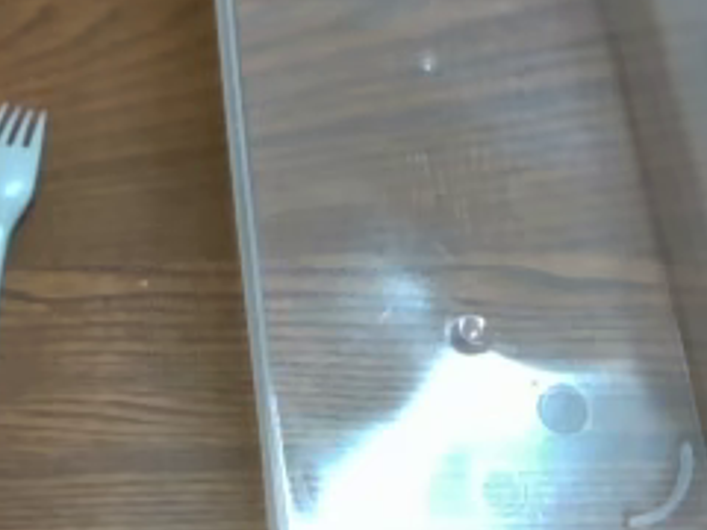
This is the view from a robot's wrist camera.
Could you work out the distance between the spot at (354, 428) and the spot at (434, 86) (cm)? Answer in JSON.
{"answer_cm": 15.0}
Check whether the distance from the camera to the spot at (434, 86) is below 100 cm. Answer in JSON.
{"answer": true}
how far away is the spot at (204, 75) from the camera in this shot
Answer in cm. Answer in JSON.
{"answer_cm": 39.4}
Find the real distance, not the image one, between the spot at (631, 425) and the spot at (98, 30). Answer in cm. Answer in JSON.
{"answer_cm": 26.2}
